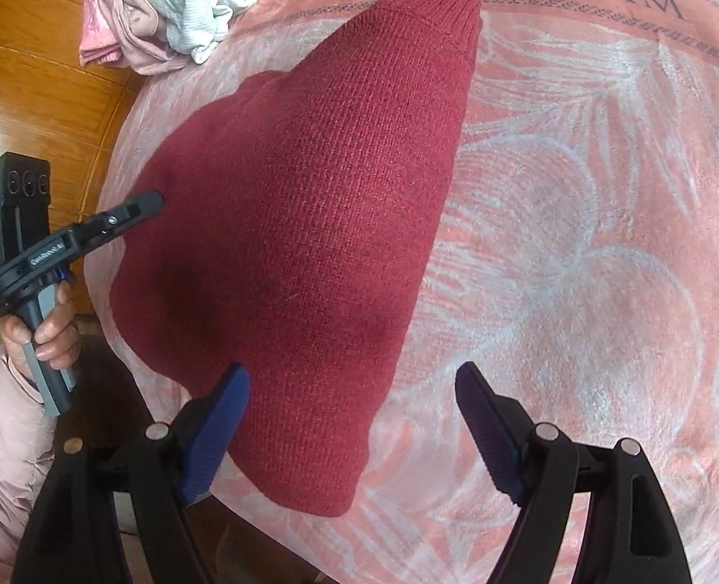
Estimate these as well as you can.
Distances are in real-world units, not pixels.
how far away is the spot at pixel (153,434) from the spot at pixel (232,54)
Somewhere around 48.9 cm.
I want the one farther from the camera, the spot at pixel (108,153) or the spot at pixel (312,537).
The spot at pixel (108,153) is the farther one.
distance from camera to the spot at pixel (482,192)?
It's 16.8 cm away.
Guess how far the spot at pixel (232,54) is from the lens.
About 34.6 cm from the camera.
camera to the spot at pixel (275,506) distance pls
The spot at pixel (275,506) sits about 22.6 cm away.
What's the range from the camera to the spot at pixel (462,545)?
Estimated at 15.1 cm.
